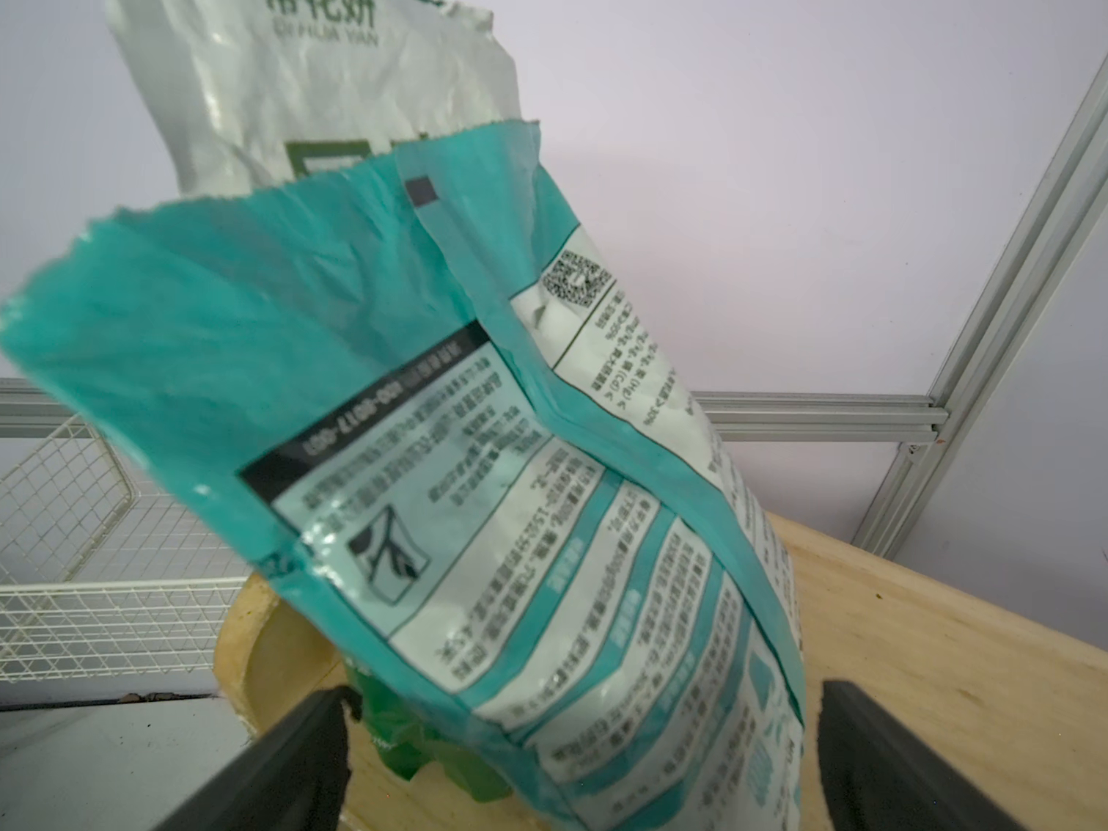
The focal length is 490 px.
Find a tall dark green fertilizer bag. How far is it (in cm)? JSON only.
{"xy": [358, 346], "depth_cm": 8.3}
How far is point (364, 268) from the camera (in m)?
0.09
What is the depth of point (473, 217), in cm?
11.5
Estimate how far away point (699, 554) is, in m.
0.12
